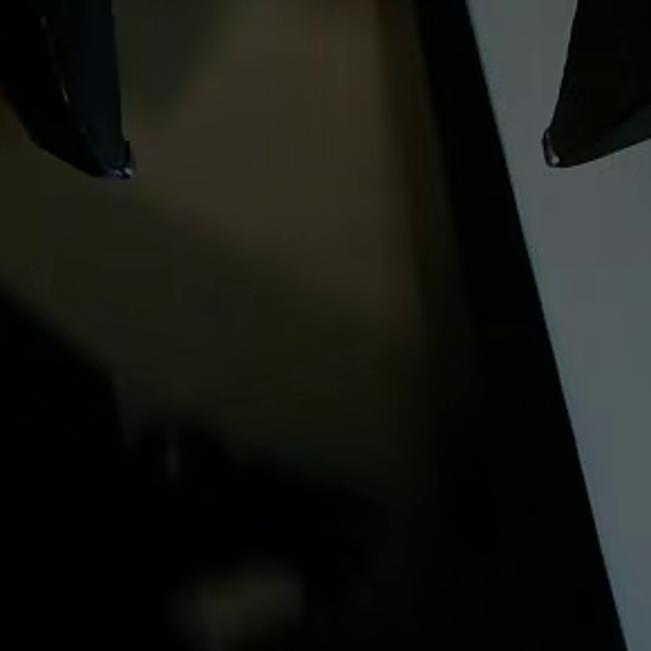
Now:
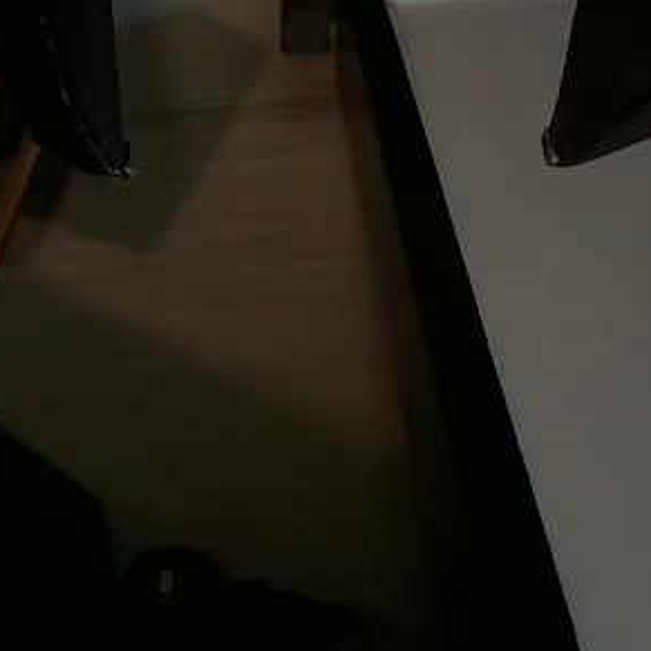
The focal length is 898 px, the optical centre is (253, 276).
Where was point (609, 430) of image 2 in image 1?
[636, 293]
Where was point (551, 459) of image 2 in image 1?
[573, 320]
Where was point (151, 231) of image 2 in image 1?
[164, 102]
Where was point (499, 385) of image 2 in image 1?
[523, 243]
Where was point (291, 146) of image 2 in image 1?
[314, 15]
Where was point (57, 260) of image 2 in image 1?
hidden
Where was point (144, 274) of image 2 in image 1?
[156, 147]
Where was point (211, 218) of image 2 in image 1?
[227, 90]
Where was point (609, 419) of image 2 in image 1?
[637, 282]
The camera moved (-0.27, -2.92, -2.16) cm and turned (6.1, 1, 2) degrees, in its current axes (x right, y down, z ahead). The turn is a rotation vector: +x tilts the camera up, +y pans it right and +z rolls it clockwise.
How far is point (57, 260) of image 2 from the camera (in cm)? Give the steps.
Match in image 1: hidden, so can't triangulate
Depth by eye ≈ 99.0 cm
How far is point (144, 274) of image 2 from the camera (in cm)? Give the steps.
Match in image 1: (156, 147)
Lens distortion: small
With the camera's turn undone = (156, 147) rotated by (-6.1, -1, -2) degrees = (138, 247)
Parallax in y = 247 − 274 = -27 px
Pixels from centre = 247 − 276 = -29 px
Depth = (focal length × move down − pixels from centre × move ahead) ÷ parallax = (898 × (-2.92) − (-29) × (-2.16)) ÷ (-27) = (-2622.16 − 62.64) ÷ (-27) = -2684.8 ÷ (-27) = 99.4 cm
